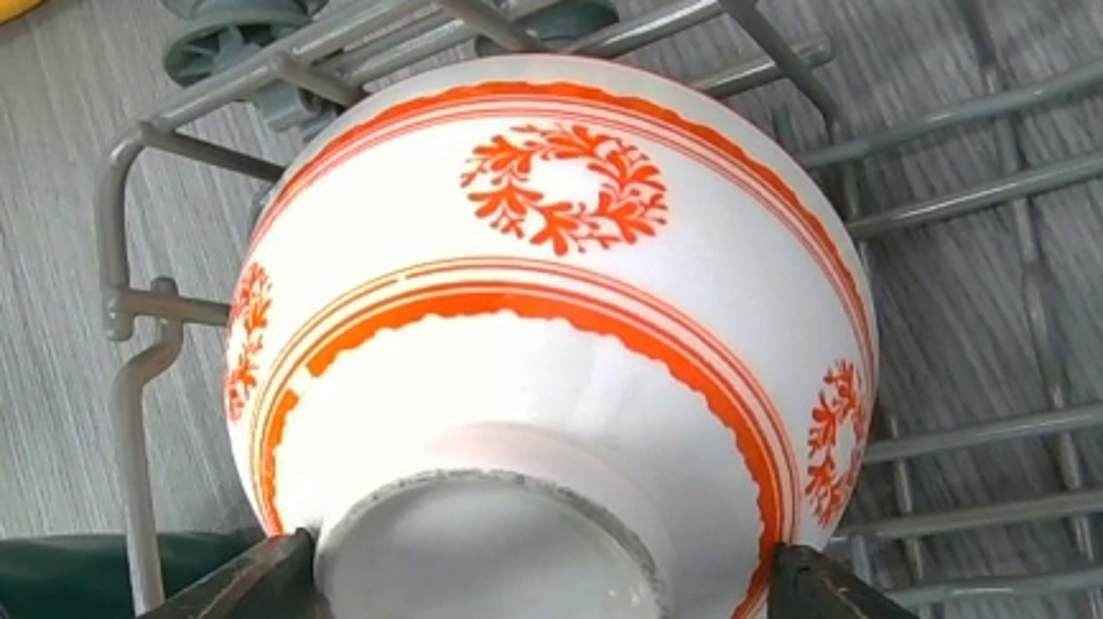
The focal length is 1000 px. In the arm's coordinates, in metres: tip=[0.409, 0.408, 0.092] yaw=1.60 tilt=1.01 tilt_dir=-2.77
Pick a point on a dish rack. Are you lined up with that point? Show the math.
Dish rack: pixel (469, 1)
Where the gripper would land if lowered vertically: (543, 564)
Gap right in the picture ≈ -0.002 m
Gap up in the picture ≈ 0.077 m
Picture right, in the arm's axes = (cos(yaw), sin(yaw)) = (cos(1.60), sin(1.60)) = (-0.029, 1.000)
Picture up, in the arm's axes = (-sin(yaw), cos(yaw)) = (-1.000, -0.029)
Move = gap right × picture right + gap up × picture up = -0.002 × (-0.029, 1.000) + 0.077 × (-1.000, -0.029) = (-0.077, -0.004) m
Target = tip + move = (0.409, 0.408) + (-0.077, -0.004) = (0.332, 0.404) m
Distance to move = √((-0.077)² + (-0.004)²) = 0.077 m
Lined up (within 0.02 m)? 0.077 ≥ 0.02, so no
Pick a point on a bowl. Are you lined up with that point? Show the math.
Bowl: pixel (548, 362)
Where the gripper would land if lowered vertically: (543, 564)
Gap right in the picture ≈ 0.012 m
Gap up in the picture ≈ 0.027 m
Picture right, in the arm's axes = (cos(yaw), sin(yaw)) = (cos(1.60), sin(1.60)) = (-0.029, 1.000)
Picture up, in the arm's axes = (-sin(yaw), cos(yaw)) = (-1.000, -0.029)
Move = gap right × picture right + gap up × picture up = 0.012 × (-0.029, 1.000) + 0.027 × (-1.000, -0.029) = (-0.027, 0.011) m
Target = tip + move = (0.409, 0.408) + (-0.027, 0.011) = (0.382, 0.419) m
Distance to move = √((-0.027)² + 0.011²) = 0.029 m
Lined up (within 0.02 m)? 0.029 ≥ 0.02, so no
